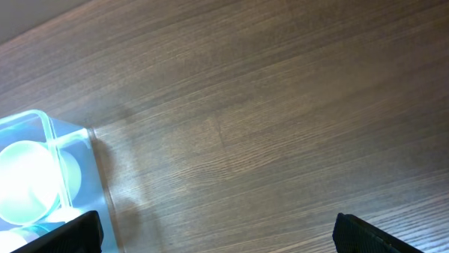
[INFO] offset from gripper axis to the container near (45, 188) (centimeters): 29.2 left, then 17.2 down
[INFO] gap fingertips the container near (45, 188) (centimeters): 41.8
